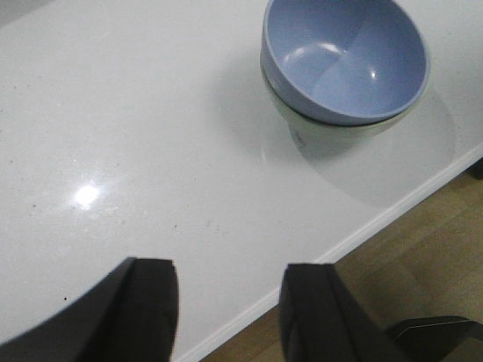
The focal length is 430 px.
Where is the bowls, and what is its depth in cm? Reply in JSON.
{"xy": [345, 64], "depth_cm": 38.4}
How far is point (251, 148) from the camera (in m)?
0.378
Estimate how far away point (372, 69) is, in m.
0.379
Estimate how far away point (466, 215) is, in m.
1.139
